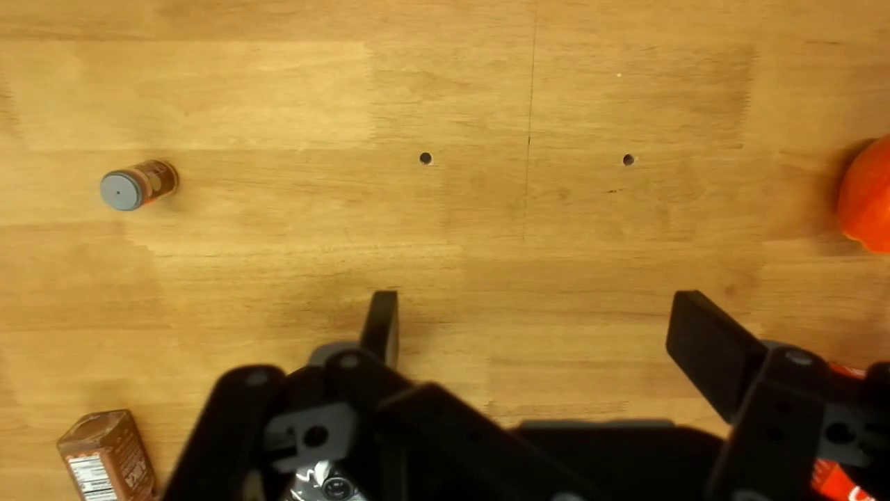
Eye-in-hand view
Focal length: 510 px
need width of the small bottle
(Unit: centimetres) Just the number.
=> 2.8
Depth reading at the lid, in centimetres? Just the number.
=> 39.9
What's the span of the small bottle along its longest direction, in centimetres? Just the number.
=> 5.7
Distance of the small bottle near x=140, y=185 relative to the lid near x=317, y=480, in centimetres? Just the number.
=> 25.4
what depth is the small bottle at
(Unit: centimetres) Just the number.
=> 34.9
